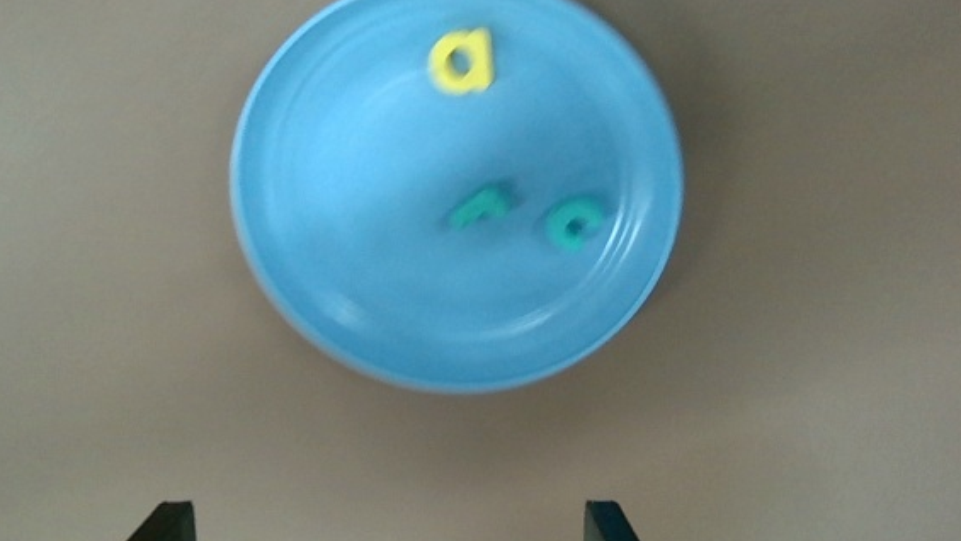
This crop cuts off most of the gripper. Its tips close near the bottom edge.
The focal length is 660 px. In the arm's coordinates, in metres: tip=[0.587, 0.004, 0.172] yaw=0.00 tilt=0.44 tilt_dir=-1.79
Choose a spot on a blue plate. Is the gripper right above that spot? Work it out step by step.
Blue plate: at (456, 242)
Going straight down, the gripper lands at: (446, 218)
Gap right in the picture ≈ 0.005 m
Gap up in the picture ≈ -0.012 m
Picture right, in the arm's axes = (cos(yaw), sin(yaw)) = (cos(0.00), sin(0.00)) = (1.000, 0.000)
Picture up, in the arm's axes = (-sin(yaw), cos(yaw)) = (0.000, 1.000)
Move = gap right × picture right + gap up × picture up = 0.005 × (1.000, 0.000) + (-0.012) × (0.000, 1.000) = (0.005, -0.012) m
Target = tip + move = (0.587, 0.004) + (0.005, -0.012) = (0.592, -0.008) m
Length of the move = √(0.005² + (-0.012)²) = 0.013 m
Lined up (within 0.02 m)? 0.013 < 0.02, so yes
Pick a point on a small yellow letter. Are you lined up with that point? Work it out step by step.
Small yellow letter: at (460, 58)
Going straight down, the gripper lands at: (446, 218)
Gap right in the picture ≈ 0.007 m
Gap up in the picture ≈ 0.074 m
Picture right, in the arm's axes = (cos(yaw), sin(yaw)) = (cos(0.00), sin(0.00)) = (1.000, 0.000)
Picture up, in the arm's axes = (-sin(yaw), cos(yaw)) = (0.000, 1.000)
Move = gap right × picture right + gap up × picture up = 0.007 × (1.000, 0.000) + 0.074 × (0.000, 1.000) = (0.007, 0.074) m
Target = tip + move = (0.587, 0.004) + (0.007, 0.074) = (0.594, 0.078) m
Length of the move = √(0.007² + 0.074²) = 0.074 m
Lined up (within 0.02 m)? 0.074 ≥ 0.02, so no
